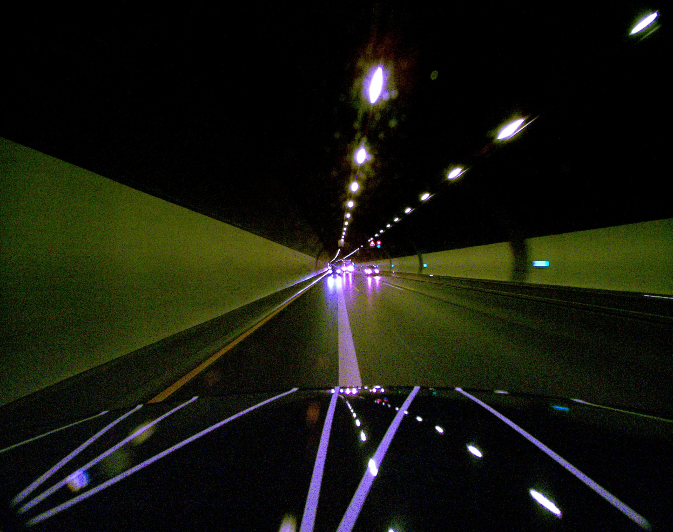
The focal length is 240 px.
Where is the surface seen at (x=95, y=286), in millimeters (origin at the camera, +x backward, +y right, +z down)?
(-3841, -3938, 295)

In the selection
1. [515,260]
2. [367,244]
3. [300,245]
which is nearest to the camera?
[515,260]

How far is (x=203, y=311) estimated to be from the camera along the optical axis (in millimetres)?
6527

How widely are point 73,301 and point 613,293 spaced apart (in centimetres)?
1816

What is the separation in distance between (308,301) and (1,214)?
9.12m

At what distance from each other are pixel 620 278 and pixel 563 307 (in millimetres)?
6312

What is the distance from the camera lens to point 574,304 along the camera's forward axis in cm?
736

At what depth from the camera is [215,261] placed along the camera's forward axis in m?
7.60

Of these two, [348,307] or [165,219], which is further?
[348,307]

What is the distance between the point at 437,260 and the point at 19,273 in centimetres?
3257

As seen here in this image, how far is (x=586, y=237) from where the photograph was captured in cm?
1207

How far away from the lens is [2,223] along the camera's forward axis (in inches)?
109

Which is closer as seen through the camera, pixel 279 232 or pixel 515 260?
pixel 279 232

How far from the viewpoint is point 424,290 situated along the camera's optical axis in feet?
48.4

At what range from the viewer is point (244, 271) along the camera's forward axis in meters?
9.94

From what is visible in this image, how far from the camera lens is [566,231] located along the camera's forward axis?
12.9 meters

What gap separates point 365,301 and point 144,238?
8343 millimetres

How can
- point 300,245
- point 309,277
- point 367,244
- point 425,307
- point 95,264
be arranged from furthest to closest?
point 367,244 → point 309,277 → point 300,245 → point 425,307 → point 95,264

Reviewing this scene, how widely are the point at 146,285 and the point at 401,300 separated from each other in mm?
9347

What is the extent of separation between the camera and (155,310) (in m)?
4.95

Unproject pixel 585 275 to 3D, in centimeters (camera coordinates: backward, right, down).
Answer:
(-1224, 1283, 36)

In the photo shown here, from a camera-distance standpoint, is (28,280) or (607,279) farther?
(607,279)

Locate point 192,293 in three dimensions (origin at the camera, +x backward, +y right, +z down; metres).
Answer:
(-6.27, -3.86, 0.67)
